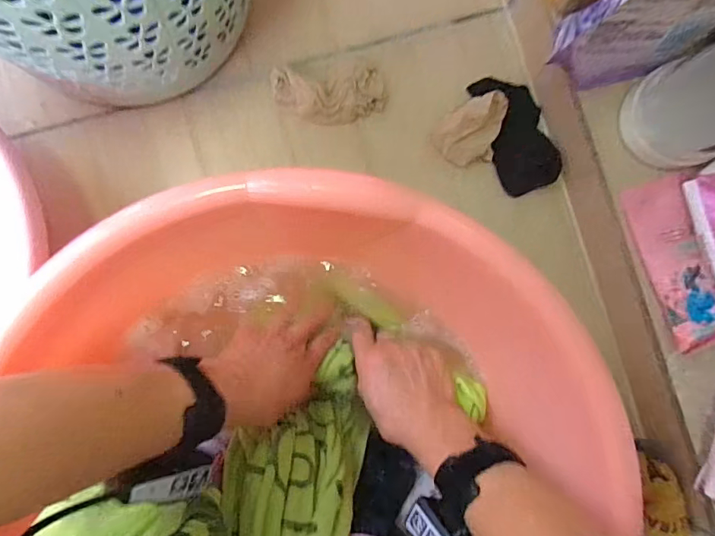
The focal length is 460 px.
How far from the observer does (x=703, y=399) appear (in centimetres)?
50.3

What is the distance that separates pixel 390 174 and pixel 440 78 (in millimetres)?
130

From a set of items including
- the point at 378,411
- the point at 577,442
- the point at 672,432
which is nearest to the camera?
the point at 577,442

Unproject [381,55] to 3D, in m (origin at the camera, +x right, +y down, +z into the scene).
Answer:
(0.025, -0.248, 0.535)

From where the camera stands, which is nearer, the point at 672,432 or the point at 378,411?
the point at 378,411

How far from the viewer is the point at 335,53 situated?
51.2cm

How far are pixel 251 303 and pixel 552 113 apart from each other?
1.304 ft

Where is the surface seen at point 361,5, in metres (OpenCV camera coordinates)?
(0.002, -0.309, 0.540)

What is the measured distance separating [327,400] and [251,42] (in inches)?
15.68

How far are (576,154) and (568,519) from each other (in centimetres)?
37.8

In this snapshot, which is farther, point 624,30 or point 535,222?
point 535,222

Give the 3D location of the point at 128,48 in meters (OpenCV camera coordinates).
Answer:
(-0.178, -0.170, 0.336)

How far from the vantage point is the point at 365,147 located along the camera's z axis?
51.9 cm

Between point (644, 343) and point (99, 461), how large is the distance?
51.9 cm

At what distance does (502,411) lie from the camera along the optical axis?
44.8 cm

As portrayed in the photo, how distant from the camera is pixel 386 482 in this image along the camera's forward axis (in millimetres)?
432

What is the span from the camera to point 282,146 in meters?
0.507

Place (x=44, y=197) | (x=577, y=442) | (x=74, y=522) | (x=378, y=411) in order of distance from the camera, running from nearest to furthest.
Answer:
(x=74, y=522) < (x=577, y=442) < (x=378, y=411) < (x=44, y=197)

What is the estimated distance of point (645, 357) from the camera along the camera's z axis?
1.699 ft

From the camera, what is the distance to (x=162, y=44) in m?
0.361

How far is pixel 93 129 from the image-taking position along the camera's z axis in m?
0.467

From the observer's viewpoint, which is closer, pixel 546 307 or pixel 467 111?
pixel 546 307

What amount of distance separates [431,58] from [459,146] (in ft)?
0.388
